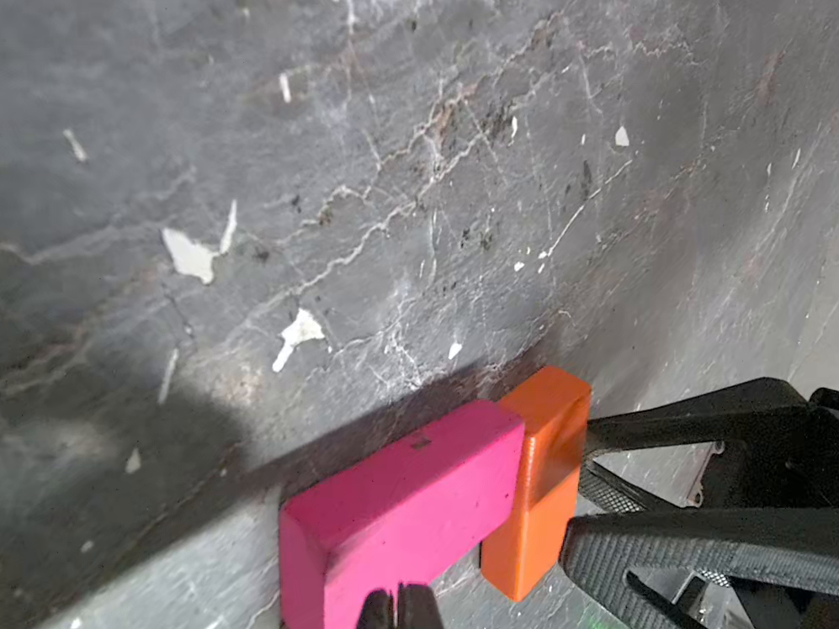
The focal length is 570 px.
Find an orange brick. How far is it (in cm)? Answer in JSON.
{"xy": [521, 552], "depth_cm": 15.1}
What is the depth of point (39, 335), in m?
0.07
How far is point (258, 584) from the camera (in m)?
0.10
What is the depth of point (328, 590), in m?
0.10
